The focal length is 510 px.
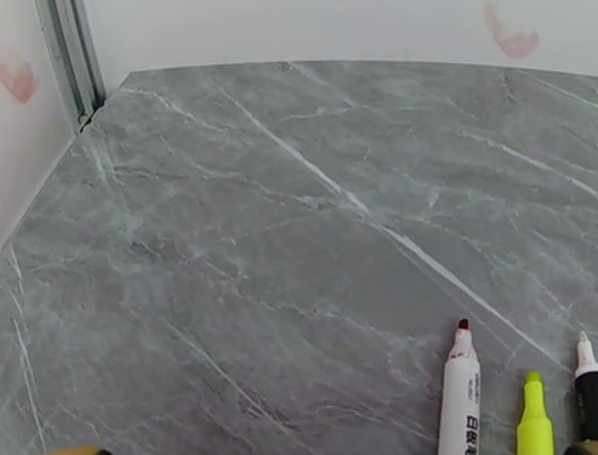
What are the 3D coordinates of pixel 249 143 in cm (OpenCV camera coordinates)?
(-3.5, -5.8, 35.1)

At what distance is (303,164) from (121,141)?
0.149m

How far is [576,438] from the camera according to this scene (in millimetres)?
176

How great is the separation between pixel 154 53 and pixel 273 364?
34.7 cm

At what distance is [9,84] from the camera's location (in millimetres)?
356

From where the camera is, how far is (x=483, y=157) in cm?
32.0

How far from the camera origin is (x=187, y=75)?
1.457 ft

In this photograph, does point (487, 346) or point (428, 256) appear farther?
point (428, 256)

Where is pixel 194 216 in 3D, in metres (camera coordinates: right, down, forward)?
(-0.062, -0.006, 0.299)

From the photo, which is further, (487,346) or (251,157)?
(251,157)

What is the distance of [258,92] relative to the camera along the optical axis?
0.405 m

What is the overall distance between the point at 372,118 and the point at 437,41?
0.388 ft

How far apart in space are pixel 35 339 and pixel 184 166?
15.4 centimetres

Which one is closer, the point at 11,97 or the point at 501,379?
the point at 501,379

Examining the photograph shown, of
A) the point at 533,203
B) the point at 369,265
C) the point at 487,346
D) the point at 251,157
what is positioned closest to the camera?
the point at 487,346

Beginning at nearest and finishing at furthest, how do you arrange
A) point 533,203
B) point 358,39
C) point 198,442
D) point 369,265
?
point 198,442
point 369,265
point 533,203
point 358,39

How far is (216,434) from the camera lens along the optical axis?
0.197 meters

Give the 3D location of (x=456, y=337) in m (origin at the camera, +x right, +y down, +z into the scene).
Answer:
(0.068, 0.048, 0.211)

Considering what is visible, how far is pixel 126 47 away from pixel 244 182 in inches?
9.24

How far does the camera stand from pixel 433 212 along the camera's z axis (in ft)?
0.932

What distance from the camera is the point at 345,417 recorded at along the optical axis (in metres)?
0.199

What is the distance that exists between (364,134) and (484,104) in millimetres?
105

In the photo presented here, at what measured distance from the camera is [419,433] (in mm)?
190
